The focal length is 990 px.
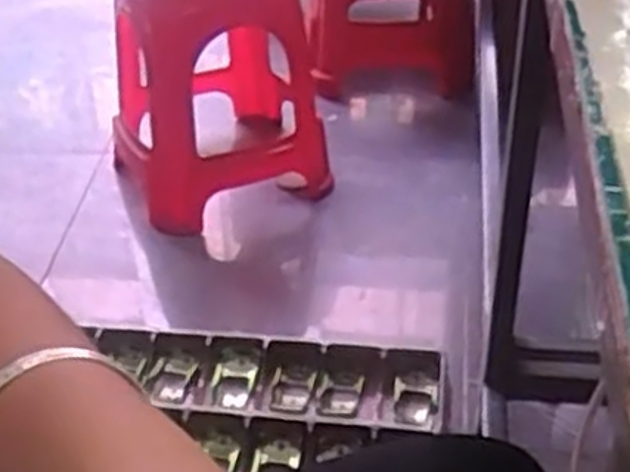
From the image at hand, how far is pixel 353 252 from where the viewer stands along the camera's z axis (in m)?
1.881

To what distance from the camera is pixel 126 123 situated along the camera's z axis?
1.887 metres

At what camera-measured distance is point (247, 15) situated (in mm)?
1705

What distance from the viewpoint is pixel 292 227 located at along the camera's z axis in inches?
74.59

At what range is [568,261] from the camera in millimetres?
1696

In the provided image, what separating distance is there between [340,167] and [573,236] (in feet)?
1.652

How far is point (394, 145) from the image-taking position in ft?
6.734

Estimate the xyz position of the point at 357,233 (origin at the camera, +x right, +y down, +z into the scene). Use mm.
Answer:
(78, -3, 1888)

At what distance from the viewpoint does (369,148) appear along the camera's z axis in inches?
80.93

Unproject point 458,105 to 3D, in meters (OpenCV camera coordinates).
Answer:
(0.301, -0.276, 2.169)

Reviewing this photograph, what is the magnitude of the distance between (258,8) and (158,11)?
20.1cm

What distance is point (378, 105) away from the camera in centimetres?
217.9

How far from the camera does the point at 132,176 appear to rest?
188.3cm

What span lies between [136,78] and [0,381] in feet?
5.432

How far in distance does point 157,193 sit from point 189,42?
0.927 ft

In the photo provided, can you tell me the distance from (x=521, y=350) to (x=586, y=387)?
88mm

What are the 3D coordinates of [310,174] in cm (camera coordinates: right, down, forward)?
(-1.1, -11.2, 185.1)
